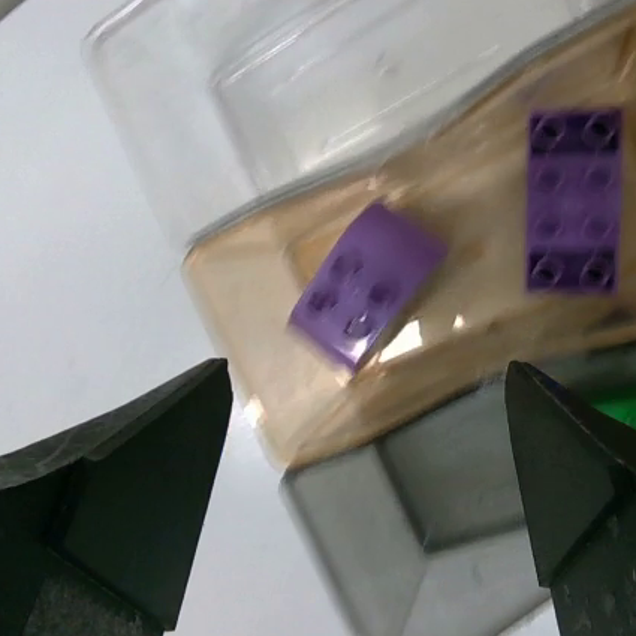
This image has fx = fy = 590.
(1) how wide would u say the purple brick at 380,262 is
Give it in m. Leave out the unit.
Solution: 0.032
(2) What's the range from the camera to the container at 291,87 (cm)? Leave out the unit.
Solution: 24.6
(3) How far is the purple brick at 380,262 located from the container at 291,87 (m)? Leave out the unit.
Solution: 0.095
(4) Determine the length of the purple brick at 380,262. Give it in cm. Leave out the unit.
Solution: 5.5
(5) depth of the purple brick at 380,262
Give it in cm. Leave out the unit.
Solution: 20.4
